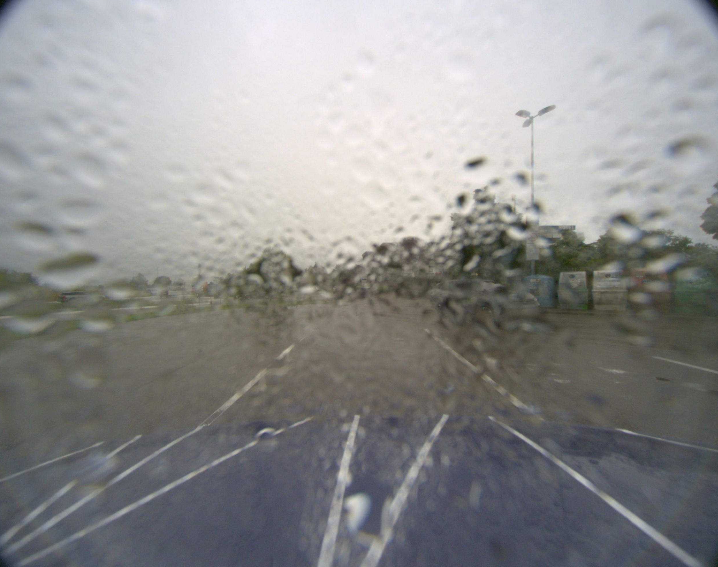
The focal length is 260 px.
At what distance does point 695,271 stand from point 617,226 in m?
46.7

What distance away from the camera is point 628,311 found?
11524 mm

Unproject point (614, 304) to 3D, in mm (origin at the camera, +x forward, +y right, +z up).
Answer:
(10629, 10330, -867)

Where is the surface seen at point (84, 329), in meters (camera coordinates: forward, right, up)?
(9.69, -10.19, -1.72)

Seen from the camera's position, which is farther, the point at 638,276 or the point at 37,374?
the point at 638,276

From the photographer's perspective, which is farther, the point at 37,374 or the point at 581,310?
the point at 581,310

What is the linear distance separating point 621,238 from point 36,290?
88.2 m

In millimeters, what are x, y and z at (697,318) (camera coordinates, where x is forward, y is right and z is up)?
(9080, 11667, -1216)

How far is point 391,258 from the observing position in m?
46.2

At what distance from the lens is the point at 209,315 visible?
1362cm

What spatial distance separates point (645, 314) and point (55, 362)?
60.1ft

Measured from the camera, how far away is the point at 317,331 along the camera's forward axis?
911 cm

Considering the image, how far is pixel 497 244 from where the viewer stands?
1512 cm

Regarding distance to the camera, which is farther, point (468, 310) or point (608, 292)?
point (608, 292)

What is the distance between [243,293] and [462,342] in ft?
166

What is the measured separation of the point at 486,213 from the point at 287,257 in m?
16.9

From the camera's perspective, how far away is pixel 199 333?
900cm

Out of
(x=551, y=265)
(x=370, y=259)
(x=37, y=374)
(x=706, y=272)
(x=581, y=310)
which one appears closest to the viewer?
(x=37, y=374)

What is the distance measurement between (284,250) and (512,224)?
738 inches

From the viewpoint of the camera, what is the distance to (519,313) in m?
8.54

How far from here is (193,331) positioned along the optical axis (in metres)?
9.51

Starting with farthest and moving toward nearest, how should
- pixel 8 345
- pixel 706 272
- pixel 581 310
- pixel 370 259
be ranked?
1. pixel 370 259
2. pixel 581 310
3. pixel 706 272
4. pixel 8 345

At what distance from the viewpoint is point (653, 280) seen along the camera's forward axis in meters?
9.82
